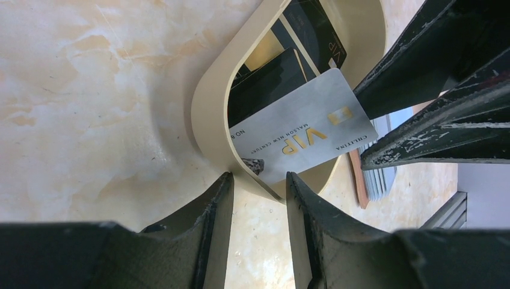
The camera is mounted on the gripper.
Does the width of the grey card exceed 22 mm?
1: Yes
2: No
1: Yes
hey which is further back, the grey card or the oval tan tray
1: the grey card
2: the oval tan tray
2: the oval tan tray
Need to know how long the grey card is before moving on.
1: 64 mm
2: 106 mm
1: 64 mm
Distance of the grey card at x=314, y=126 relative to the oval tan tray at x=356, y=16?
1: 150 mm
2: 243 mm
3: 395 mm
1: 150 mm
